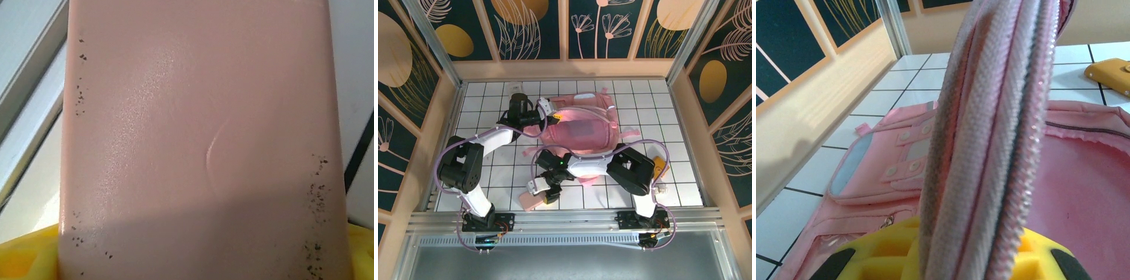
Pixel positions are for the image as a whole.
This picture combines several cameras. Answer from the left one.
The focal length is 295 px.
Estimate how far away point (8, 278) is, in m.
0.06
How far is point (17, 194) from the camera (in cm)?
10.0
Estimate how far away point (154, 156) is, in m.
0.07
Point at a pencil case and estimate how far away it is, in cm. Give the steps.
Pixel: (202, 110)
Edges: (62, 124), (338, 124)
Size in pixels = 338 - 62 = 276 px
Physical size ≈ 6.4 cm
Distance from the camera = focal length × physical size / size in pixels = 295 × 6.4 / 276 = 6.8 cm
